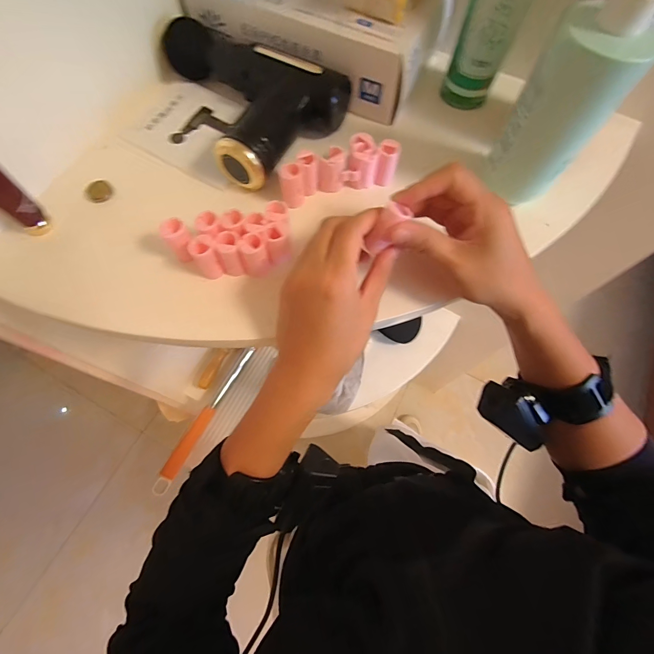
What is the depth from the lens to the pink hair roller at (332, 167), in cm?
30.3
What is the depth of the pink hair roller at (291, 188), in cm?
29.3
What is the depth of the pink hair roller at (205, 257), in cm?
26.7
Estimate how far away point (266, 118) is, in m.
0.299
